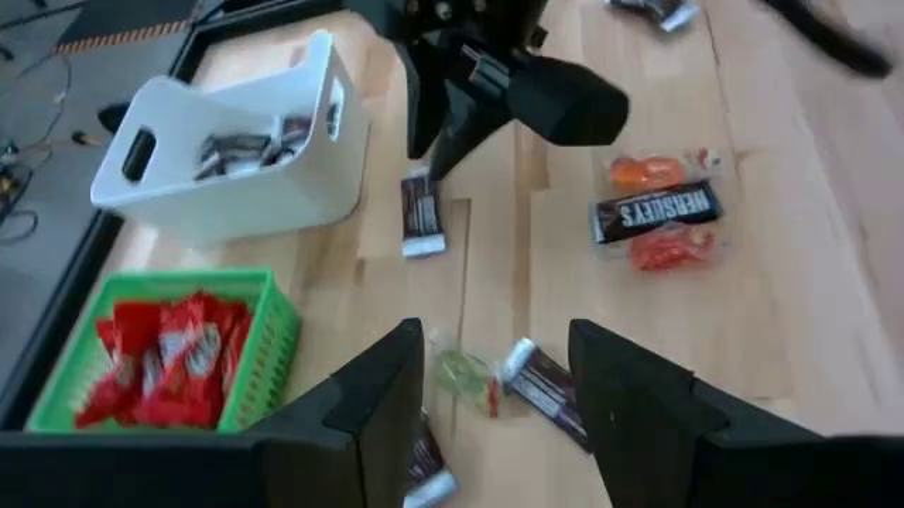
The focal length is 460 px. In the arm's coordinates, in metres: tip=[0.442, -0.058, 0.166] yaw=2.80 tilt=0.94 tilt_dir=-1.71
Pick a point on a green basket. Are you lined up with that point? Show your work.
Green basket: pixel (236, 284)
Going straight down, the gripper lands at: (559, 451)
Gap right in the picture ~ -0.195 m
Gap up in the picture ~ 0.105 m
Picture right, in the arm's axes = (cos(yaw), sin(yaw)) = (cos(2.80), sin(2.80)) = (-0.942, 0.335)
Picture up, in the arm's axes = (-sin(yaw), cos(yaw)) = (-0.335, -0.942)
Move = gap right * picture right + gap up * picture up = -0.195 * (-0.942, 0.335) + 0.105 * (-0.335, -0.942) = (0.149, -0.164) m
Target = tip + move = (0.442, -0.058) + (0.149, -0.164) = (0.591, -0.222) m
Length of the move = sqrt(0.149**2 + (-0.164)**2) = 0.222 m
Lined up (within 0.02 m)? 0.222 >= 0.02, so no
